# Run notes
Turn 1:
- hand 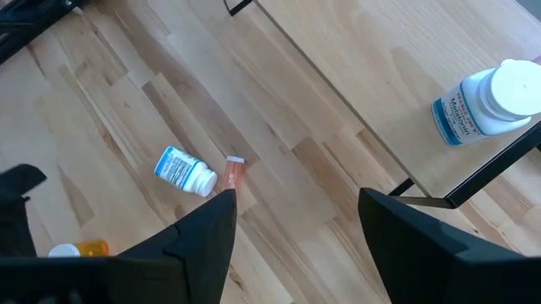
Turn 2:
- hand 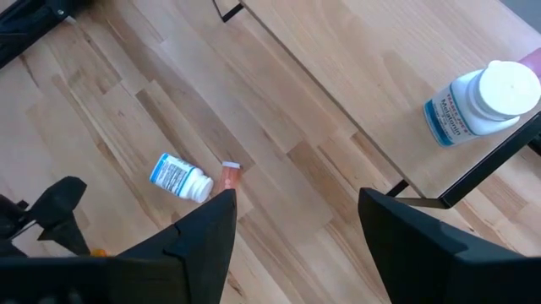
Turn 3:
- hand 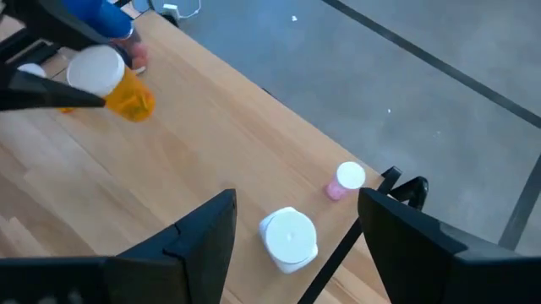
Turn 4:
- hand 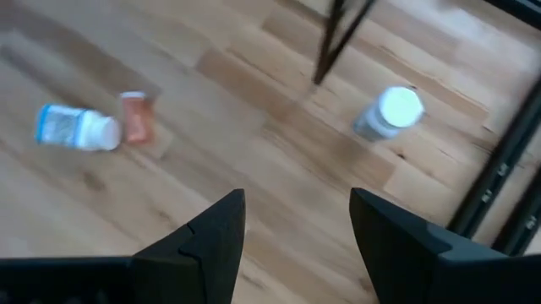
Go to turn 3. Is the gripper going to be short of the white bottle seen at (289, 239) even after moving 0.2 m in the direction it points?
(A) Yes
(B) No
(B)
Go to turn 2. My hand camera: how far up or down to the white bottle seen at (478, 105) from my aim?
0.019 m up
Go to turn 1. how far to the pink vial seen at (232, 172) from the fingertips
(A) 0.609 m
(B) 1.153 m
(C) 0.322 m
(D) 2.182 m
(C)
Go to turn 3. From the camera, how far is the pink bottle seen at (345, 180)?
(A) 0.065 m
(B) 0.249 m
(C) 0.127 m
(B)
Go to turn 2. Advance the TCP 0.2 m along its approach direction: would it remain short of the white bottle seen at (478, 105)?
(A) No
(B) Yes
(A)
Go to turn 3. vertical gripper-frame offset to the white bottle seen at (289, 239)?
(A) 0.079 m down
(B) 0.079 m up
(A)
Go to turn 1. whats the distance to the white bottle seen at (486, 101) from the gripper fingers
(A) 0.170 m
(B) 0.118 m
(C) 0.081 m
(A)
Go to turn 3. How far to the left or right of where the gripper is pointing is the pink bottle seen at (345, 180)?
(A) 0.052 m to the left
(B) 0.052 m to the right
(B)
